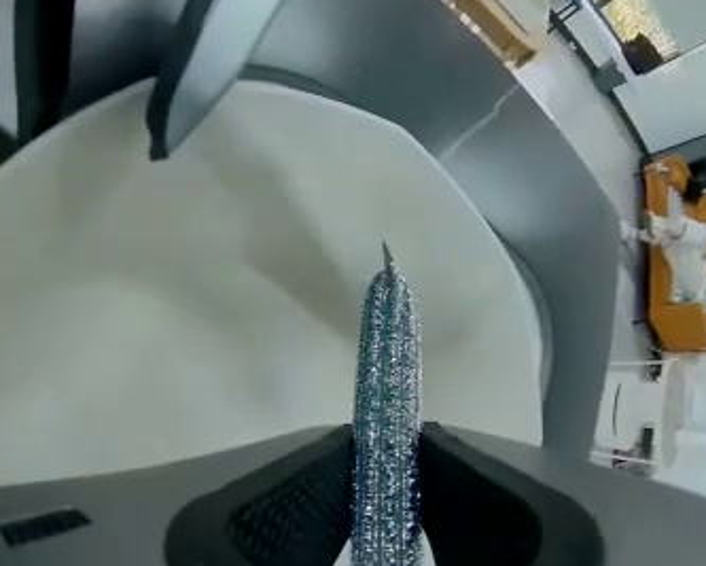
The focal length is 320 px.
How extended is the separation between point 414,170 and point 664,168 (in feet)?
10.96

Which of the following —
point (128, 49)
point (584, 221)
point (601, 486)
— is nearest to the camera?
point (601, 486)

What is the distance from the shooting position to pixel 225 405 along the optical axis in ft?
0.60

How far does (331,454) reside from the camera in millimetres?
91

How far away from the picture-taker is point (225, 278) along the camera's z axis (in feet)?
0.63

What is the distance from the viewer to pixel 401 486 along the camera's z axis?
9.4 centimetres

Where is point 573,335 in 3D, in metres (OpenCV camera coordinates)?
(0.182, 0.047, 0.229)

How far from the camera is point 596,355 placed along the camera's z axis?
0.24 metres

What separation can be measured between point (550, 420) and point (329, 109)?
0.25 metres

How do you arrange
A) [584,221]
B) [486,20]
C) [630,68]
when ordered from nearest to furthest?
[584,221] < [486,20] < [630,68]

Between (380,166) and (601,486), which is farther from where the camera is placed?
(380,166)

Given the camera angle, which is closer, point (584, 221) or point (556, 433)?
point (556, 433)

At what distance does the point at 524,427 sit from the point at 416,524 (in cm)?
14.0

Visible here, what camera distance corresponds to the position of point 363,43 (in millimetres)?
178

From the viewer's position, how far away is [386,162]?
16.8 cm

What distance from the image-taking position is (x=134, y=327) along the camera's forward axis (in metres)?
0.17

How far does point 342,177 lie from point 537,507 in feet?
0.54

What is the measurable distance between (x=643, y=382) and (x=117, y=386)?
97.50 inches

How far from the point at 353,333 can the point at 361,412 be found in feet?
0.40

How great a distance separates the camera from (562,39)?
7.120 feet

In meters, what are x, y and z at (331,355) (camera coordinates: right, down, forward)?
(-0.015, 0.049, 0.217)

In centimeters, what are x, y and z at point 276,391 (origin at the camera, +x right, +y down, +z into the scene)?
(-4.9, 6.8, 19.7)

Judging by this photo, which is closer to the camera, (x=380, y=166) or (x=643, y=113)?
(x=380, y=166)
